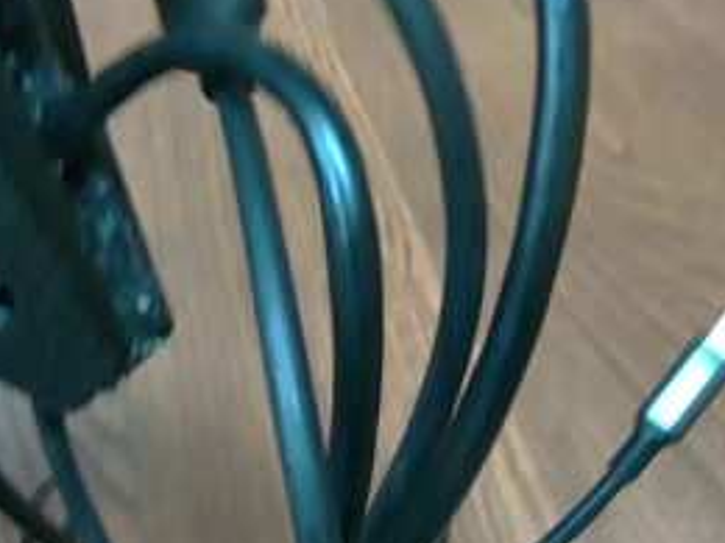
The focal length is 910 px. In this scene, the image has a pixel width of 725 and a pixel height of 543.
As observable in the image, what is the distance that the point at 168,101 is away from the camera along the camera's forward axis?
57.6 centimetres

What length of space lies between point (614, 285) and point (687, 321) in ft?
0.125

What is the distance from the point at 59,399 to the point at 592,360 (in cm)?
31.7

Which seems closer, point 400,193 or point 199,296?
point 199,296

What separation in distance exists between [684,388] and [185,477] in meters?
0.249

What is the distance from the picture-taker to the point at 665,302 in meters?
0.417

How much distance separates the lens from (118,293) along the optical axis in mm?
115

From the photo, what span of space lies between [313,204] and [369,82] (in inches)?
4.39

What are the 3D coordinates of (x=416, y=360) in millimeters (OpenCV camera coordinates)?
(25, 41, 412)

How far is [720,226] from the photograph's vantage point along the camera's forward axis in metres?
0.445

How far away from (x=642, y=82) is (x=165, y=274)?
0.954 feet

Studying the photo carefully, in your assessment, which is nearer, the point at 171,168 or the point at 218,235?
the point at 218,235

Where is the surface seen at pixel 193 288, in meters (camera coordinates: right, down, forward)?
(-0.086, 0.009, 0.464)

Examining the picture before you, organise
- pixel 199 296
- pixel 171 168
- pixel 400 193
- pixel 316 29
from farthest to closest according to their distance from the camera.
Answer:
pixel 316 29 → pixel 171 168 → pixel 400 193 → pixel 199 296

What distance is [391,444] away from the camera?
0.382 meters

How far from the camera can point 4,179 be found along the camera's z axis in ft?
0.340

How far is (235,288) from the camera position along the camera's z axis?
459 millimetres

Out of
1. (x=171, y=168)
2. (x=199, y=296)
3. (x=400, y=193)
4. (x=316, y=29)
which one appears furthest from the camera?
(x=316, y=29)

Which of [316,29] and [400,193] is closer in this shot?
[400,193]

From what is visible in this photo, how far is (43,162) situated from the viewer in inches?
4.25

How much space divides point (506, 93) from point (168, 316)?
17.46 inches

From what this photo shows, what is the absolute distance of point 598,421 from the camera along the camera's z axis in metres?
0.378

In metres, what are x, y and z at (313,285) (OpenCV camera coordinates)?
(-0.024, 0.008, 0.452)
